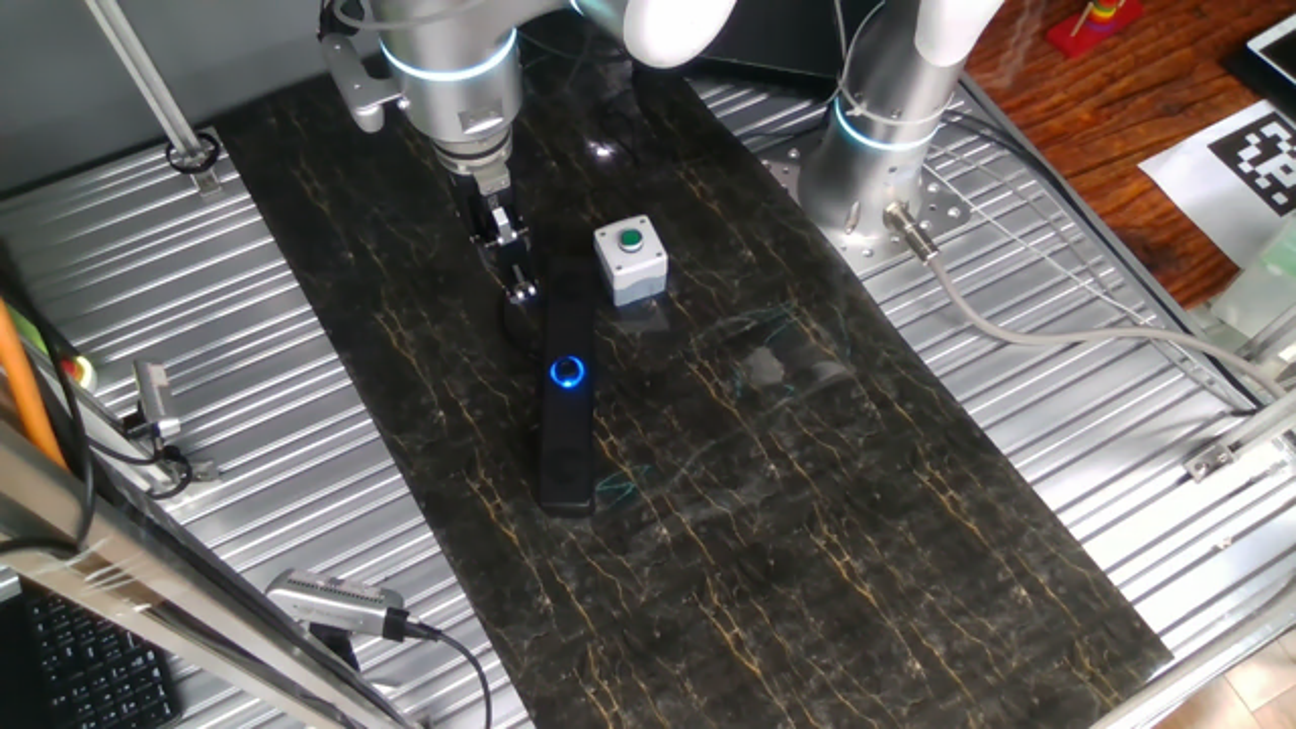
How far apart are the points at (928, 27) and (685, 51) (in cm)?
37.2
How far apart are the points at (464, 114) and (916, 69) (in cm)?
50.8
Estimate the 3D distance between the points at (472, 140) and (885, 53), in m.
0.479
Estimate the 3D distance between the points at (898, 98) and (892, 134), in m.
0.056
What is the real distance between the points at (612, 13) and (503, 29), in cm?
9.2
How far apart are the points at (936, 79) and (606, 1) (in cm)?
49.7
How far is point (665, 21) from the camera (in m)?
0.620
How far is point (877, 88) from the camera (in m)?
1.016
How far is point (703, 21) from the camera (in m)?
0.646
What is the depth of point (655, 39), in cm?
62.9
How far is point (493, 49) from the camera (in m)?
0.679
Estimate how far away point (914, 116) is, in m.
1.038
